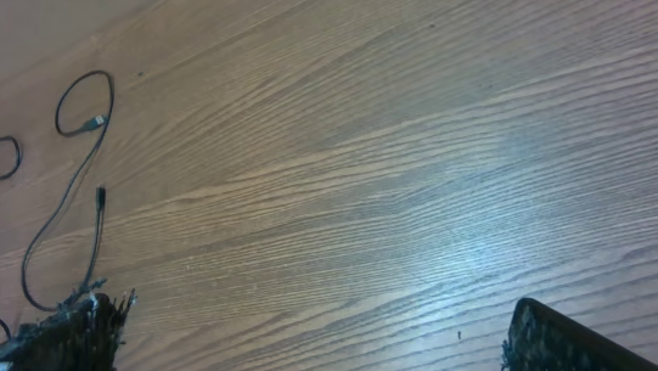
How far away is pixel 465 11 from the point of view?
41.6 centimetres

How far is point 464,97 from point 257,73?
26.4cm

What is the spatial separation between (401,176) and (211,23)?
1.262 feet

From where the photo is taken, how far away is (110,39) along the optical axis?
670 mm

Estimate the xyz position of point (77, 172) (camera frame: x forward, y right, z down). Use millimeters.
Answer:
(604, -394, -21)

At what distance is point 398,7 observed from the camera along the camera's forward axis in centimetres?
45.1

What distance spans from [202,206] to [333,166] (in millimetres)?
178

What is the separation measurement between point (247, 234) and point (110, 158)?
0.940ft

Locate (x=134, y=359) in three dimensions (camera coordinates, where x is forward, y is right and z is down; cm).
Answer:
(46.5, -23.0, 20.5)

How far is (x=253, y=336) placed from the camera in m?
0.413

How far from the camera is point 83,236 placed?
557 mm

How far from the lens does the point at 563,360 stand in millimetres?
78

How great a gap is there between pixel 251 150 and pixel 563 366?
0.432m

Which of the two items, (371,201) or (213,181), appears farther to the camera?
(213,181)

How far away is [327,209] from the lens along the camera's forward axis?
1.371 ft

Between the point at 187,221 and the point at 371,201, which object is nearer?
the point at 371,201

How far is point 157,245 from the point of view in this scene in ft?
1.635

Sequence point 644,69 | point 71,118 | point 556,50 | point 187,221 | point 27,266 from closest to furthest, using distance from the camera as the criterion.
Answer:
1. point 644,69
2. point 556,50
3. point 187,221
4. point 27,266
5. point 71,118

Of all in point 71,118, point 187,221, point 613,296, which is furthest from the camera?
point 71,118

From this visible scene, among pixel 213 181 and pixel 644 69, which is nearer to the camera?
pixel 644 69

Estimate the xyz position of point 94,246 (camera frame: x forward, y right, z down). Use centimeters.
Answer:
(54.4, -32.8, 8.5)

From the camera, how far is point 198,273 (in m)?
0.462

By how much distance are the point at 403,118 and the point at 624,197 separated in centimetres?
20.1
